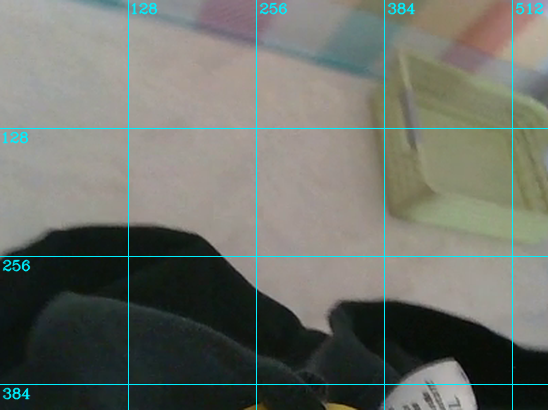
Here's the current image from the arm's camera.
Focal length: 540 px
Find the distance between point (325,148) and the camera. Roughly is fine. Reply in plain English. The depth at point (325,148) is 65 cm.
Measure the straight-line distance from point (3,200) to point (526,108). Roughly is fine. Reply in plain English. Point (3,200) and point (526,108) sit about 70 cm from each other.
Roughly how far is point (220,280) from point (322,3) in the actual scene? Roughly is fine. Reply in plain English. The real-world distance between point (220,280) and point (322,3) is approximately 38 cm.
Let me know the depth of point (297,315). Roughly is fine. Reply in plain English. The depth of point (297,315) is 52 cm.
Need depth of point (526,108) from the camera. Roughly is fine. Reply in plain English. The camera sees point (526,108) at a depth of 78 cm.
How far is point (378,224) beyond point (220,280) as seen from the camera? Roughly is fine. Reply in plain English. Measured from the camera, point (378,224) sits behind point (220,280) by 16 cm.
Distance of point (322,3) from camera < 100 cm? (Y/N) Y
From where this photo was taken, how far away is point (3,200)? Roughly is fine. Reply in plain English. The camera is separated from point (3,200) by 45 cm.
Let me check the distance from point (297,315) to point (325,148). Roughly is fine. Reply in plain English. distance from point (297,315) to point (325,148) is roughly 22 cm
